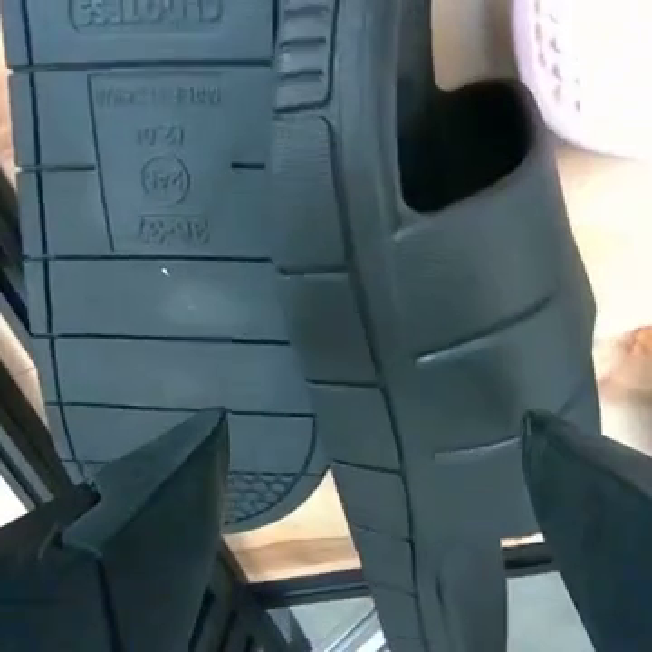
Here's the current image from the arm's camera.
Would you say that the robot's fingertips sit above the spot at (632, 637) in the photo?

Yes.

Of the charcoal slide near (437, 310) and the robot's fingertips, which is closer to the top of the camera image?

The charcoal slide near (437, 310) is nearer the top of the camera image than the robot's fingertips.

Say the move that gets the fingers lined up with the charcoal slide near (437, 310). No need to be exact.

Lining the jaws up with the charcoal slide near (437, 310) requires a translation of 11 millimeters right and 21 millimeters up.

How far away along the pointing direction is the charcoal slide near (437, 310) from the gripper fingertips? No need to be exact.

Moving straight along its axis, the tool tip reaches the level of the charcoal slide near (437, 310) after 9 millimeters.

